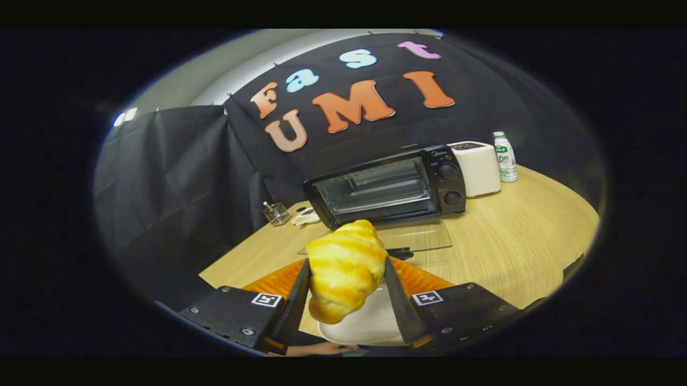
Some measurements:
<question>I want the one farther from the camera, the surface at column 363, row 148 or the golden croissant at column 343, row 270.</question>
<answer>the surface at column 363, row 148</answer>
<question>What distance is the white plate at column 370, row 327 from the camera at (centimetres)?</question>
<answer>17.1 cm</answer>
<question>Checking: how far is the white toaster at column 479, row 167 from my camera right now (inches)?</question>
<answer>13.6 in</answer>
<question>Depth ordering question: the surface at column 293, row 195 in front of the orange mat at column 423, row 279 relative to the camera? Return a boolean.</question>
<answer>false</answer>
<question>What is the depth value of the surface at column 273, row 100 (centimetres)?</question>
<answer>89.7 cm</answer>
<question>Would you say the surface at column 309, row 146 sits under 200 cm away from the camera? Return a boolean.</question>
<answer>true</answer>
